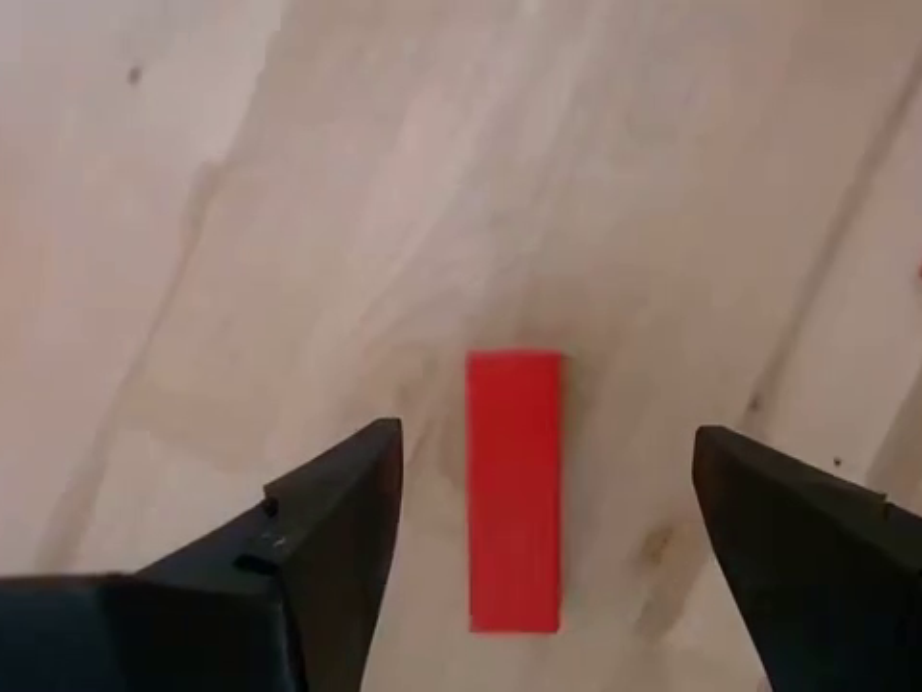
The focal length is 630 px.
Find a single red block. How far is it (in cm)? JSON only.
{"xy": [515, 489], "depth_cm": 19.9}
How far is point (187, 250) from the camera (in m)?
0.208
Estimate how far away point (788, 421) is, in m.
0.211
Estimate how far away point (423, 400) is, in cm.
21.2
